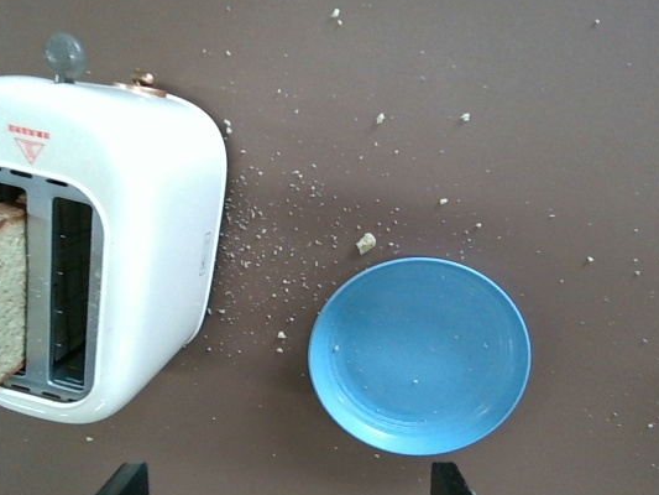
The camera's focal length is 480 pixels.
Q: Would you agree or disagree that, from the camera's view, the boxy white toaster is not on the gripper's right?
Options: agree | disagree
A: agree
Q: Relative to the boxy white toaster, is the camera's pointing error a rightward one?
Options: no | yes
A: yes
